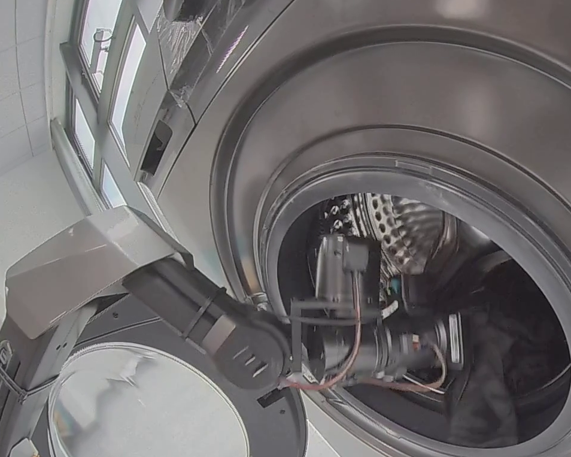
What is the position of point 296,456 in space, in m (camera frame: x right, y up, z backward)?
(-0.004, -0.313, -0.370)

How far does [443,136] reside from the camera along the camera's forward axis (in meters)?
0.143

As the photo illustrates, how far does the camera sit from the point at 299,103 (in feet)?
0.658

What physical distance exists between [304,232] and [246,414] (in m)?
0.253

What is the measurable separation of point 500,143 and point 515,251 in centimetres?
5.6

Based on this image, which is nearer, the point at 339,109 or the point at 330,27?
the point at 330,27

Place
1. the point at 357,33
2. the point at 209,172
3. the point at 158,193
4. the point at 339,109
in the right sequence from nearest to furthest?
1. the point at 357,33
2. the point at 339,109
3. the point at 209,172
4. the point at 158,193

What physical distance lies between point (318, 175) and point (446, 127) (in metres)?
0.093

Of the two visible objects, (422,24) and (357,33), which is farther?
(357,33)

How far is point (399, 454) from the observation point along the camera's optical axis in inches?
12.40

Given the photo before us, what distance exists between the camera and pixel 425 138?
0.151m

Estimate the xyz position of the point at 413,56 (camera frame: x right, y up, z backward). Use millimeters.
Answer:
(54, 84, -134)

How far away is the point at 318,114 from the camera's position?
194mm

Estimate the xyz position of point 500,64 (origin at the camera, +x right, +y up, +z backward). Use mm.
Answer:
(81, 75, -106)

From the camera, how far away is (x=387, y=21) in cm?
13.4

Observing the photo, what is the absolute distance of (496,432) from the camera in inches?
8.49

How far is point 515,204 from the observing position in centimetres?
12.4

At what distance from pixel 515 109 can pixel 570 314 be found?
11.2 centimetres

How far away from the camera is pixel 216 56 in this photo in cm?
22.3

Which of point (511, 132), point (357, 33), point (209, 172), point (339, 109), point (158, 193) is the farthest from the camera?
point (158, 193)

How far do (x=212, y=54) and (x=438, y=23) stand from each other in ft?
0.524

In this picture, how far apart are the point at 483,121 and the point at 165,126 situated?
28.9 cm

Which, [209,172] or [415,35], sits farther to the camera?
[209,172]
